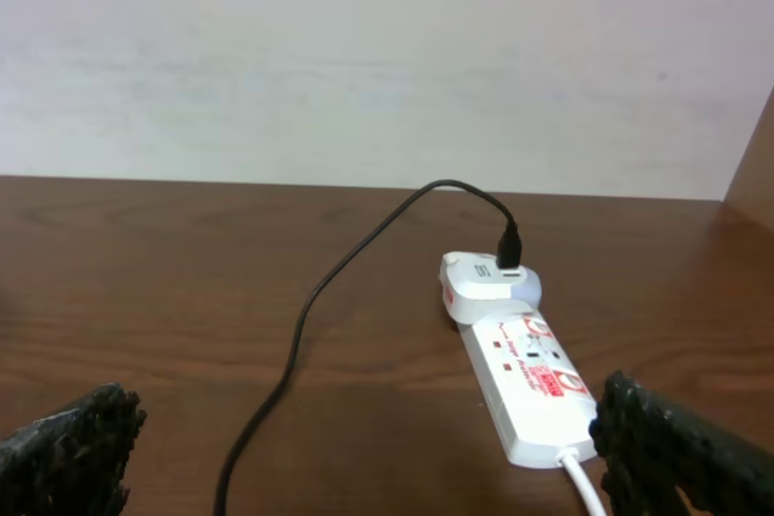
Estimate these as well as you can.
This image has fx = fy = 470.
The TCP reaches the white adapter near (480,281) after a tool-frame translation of 9 cm to the right, 9 cm down and 23 cm forward.
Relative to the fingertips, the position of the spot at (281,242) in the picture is higher.
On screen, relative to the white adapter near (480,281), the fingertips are lower.
